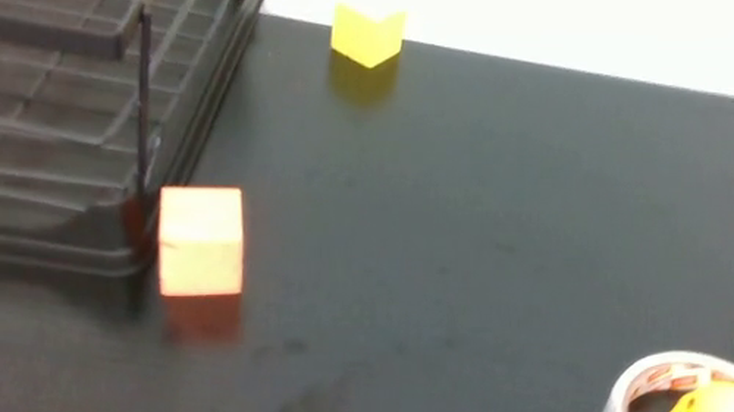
the orange cube real-world length: 0.071 meters.
the orange cube est. width: 0.037 meters.
the rack-the orange cube closer to camera: The rack.
